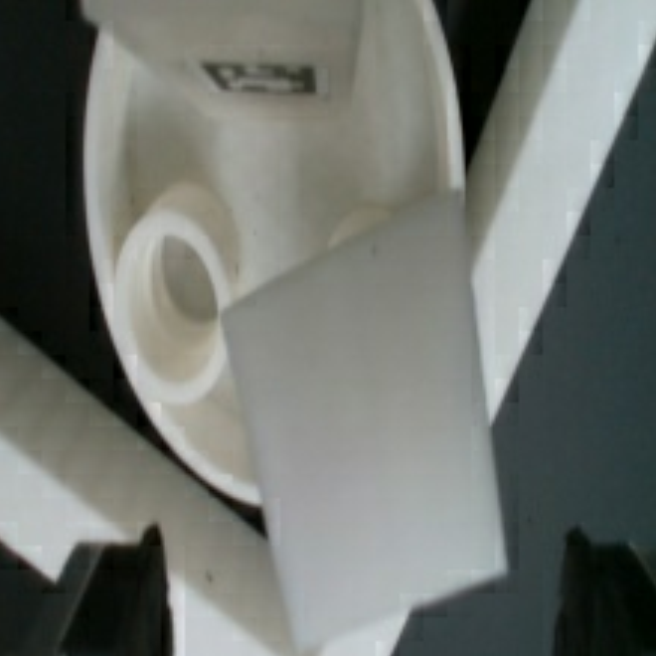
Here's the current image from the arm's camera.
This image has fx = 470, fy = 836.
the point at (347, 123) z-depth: 143 mm.
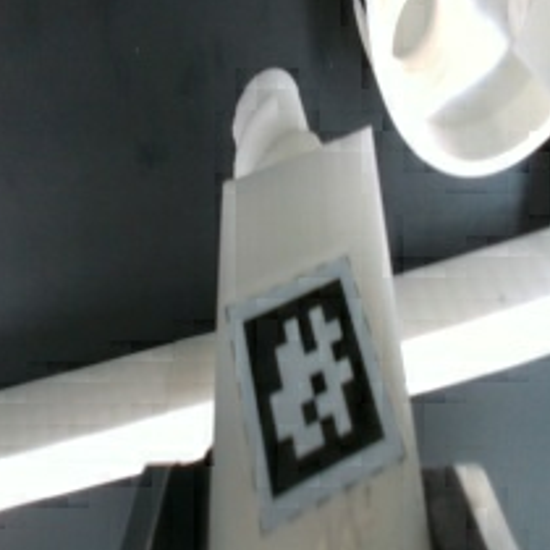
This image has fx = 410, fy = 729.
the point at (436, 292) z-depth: 208 mm.
